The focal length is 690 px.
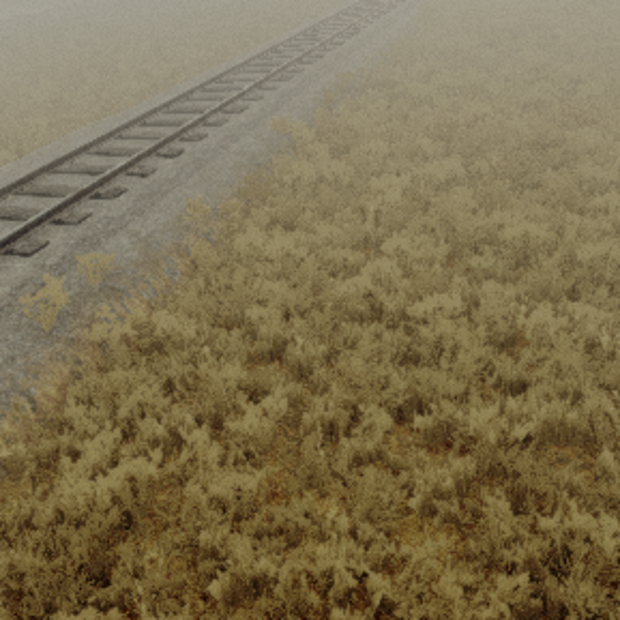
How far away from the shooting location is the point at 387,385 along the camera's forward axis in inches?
286

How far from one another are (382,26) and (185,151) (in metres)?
15.7

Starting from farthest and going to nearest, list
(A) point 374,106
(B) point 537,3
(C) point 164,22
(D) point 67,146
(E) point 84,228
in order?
(C) point 164,22 → (B) point 537,3 → (A) point 374,106 → (D) point 67,146 → (E) point 84,228

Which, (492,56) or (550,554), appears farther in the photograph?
(492,56)

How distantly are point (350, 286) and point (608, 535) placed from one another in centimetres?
403

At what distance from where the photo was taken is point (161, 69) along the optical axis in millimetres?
21950

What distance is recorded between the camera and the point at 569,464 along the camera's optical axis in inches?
235

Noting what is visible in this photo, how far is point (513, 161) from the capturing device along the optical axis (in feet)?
36.7

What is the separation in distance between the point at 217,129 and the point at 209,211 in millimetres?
4179

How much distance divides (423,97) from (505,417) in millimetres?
11638

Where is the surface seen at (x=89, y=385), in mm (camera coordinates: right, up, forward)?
(-2334, -760, 7018)

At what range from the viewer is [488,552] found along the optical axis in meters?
5.26

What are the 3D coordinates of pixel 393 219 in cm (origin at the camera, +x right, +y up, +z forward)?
(121, 141, 1054)

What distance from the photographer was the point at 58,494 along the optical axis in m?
5.67

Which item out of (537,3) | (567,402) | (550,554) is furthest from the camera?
(537,3)

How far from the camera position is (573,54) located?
19.6 metres

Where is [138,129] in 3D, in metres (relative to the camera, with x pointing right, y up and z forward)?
(-3.80, 3.99, 14.45)

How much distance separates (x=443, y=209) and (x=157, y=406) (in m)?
5.68

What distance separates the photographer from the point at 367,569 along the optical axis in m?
5.02

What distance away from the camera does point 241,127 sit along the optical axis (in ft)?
46.8

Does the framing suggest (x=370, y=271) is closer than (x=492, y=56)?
Yes

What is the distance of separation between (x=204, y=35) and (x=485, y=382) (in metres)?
25.4

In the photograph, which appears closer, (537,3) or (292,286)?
(292,286)
